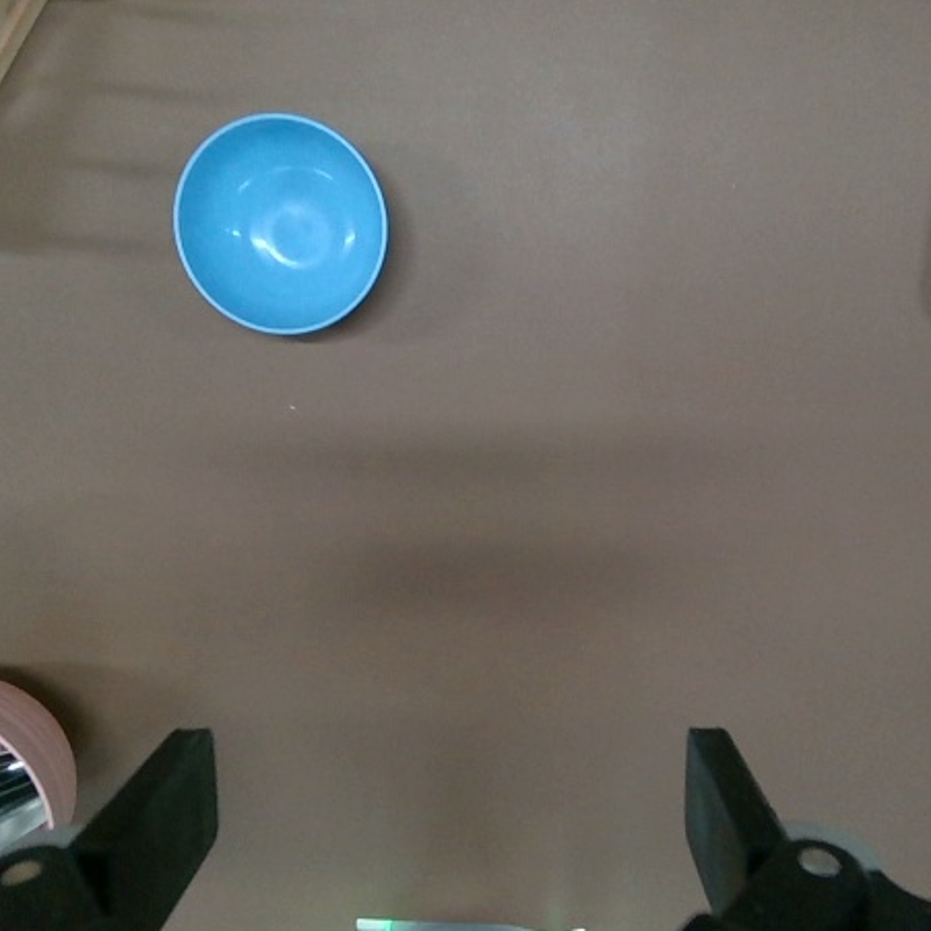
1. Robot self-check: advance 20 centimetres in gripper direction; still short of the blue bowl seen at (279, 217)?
yep
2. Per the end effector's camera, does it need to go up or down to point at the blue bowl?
up
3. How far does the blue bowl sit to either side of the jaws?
left: 14.1 centimetres
